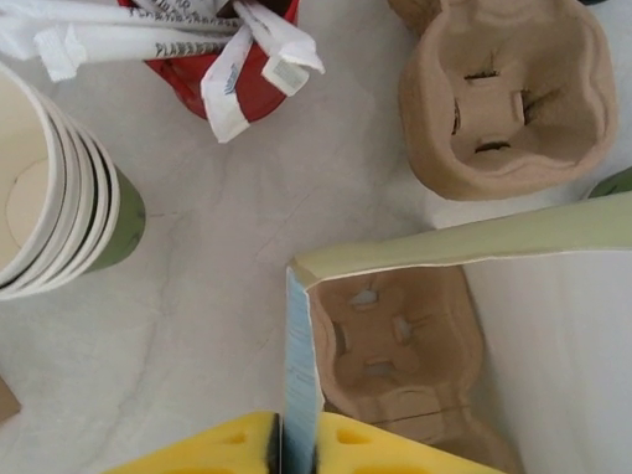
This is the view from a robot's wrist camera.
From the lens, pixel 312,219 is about 0.342 m away.
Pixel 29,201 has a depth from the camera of 0.262 m.
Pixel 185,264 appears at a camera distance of 0.333 m.
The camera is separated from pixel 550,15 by 0.277 m.
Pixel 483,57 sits 0.295 m from the camera.
